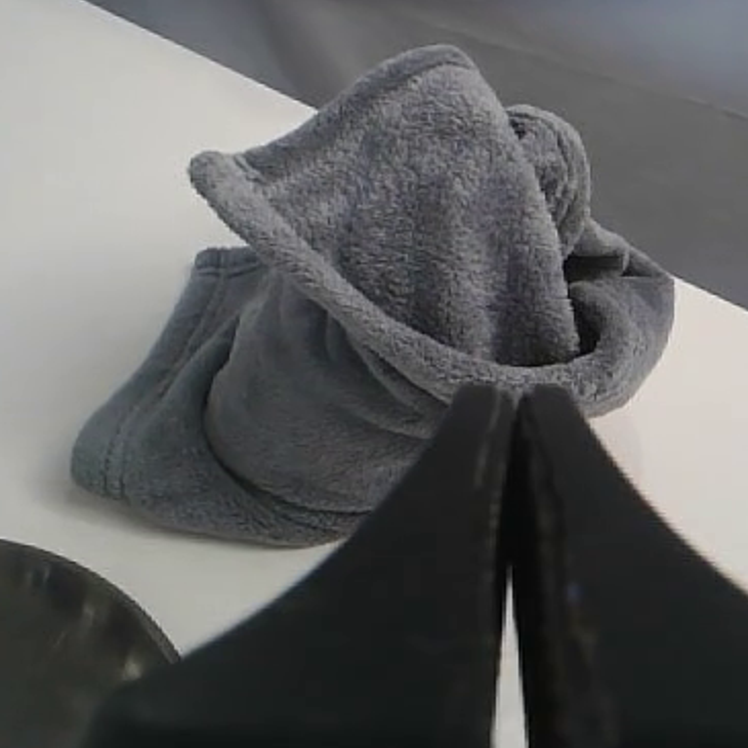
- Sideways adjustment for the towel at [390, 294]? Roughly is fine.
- Probably 0.04 metres left.
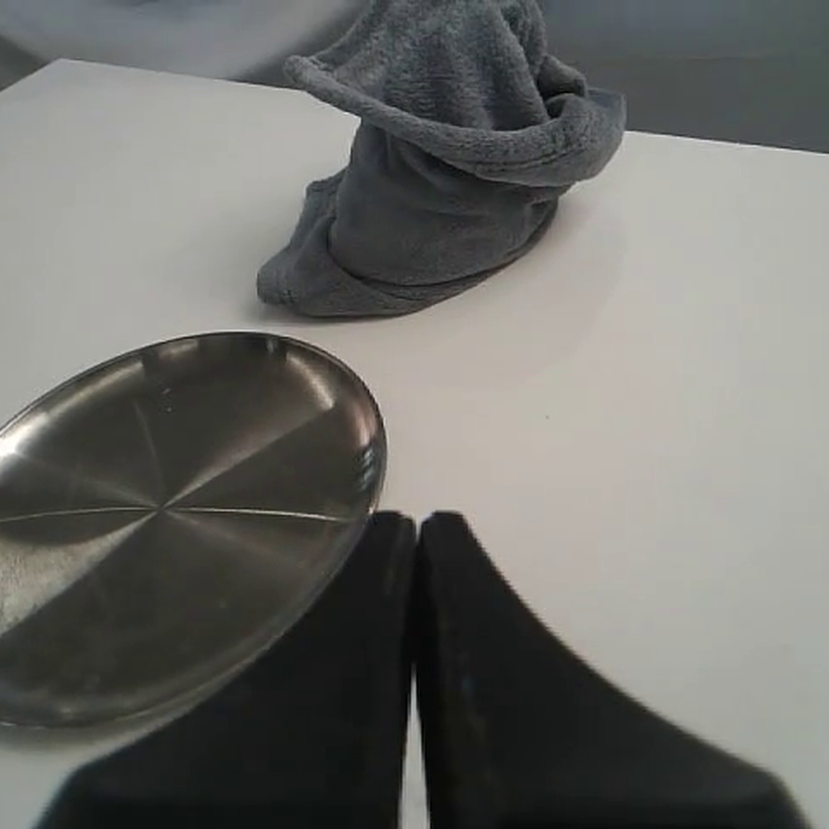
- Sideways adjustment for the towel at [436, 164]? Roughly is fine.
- Probably 0.02 metres right.
